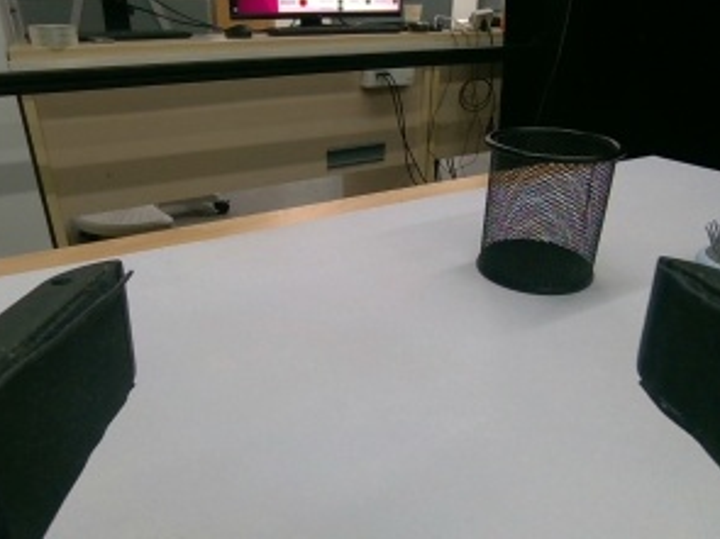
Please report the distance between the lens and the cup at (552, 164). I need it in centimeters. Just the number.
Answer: 32.5
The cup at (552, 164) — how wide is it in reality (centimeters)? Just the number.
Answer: 7.5
